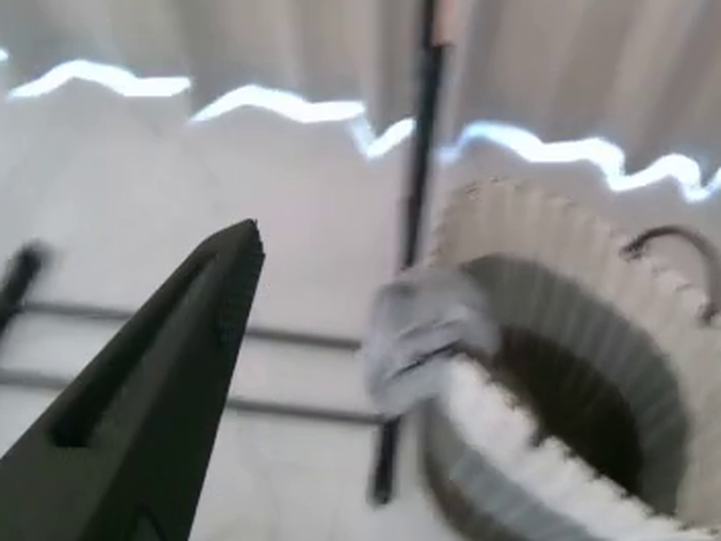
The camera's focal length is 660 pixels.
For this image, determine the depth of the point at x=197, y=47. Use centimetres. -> 152.2 centimetres
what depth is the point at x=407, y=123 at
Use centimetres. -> 158.4 centimetres
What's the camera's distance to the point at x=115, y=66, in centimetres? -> 167.2 centimetres
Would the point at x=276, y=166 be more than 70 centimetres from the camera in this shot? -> yes
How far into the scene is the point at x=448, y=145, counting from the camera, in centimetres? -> 156.8 centimetres
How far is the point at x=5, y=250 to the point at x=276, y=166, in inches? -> 22.1 inches
